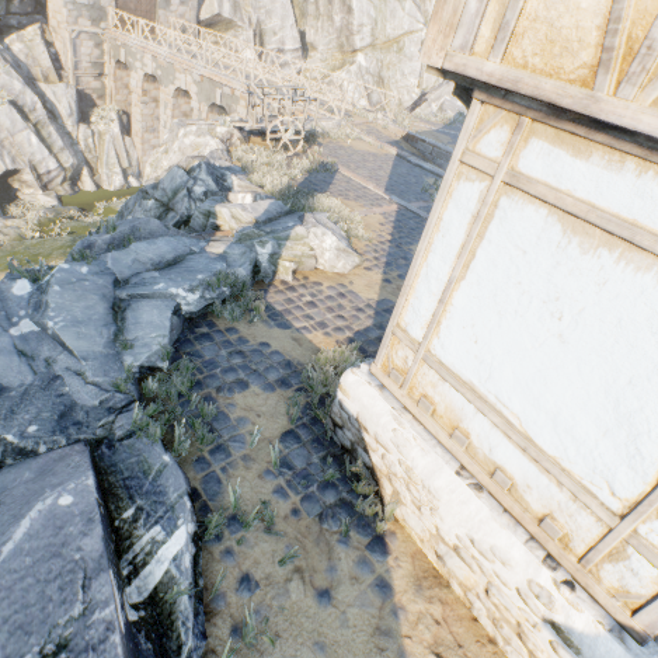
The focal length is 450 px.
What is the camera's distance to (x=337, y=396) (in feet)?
17.1

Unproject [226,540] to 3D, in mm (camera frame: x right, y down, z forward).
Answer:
(-951, 1933, 4259)

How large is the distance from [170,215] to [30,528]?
8521 millimetres

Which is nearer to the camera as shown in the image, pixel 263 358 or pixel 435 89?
pixel 263 358

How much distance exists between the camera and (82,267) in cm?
637

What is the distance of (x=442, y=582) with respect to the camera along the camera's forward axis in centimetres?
445

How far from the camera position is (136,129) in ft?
90.6

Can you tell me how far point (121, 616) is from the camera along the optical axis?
9.64 ft

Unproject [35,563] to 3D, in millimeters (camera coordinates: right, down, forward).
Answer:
(-1702, 1345, 2655)

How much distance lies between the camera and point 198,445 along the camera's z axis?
497cm

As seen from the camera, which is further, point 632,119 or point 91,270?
point 91,270

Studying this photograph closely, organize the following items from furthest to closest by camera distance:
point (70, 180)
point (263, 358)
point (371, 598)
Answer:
point (70, 180) > point (263, 358) > point (371, 598)

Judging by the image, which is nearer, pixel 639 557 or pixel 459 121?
pixel 639 557

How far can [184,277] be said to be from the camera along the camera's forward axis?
672cm

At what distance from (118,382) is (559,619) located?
4.65m

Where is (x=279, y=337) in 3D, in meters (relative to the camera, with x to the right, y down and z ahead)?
(-0.75, 0.10, 6.74)

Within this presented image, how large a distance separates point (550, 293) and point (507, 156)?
1.06m

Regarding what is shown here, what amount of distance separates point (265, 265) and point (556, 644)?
6163mm

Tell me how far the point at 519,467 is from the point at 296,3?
4000 centimetres

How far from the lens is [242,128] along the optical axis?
1447 cm

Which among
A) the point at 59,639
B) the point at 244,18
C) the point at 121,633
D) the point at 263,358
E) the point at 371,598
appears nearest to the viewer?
the point at 59,639

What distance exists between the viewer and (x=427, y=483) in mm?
4378

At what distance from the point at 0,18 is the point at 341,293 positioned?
1141 inches
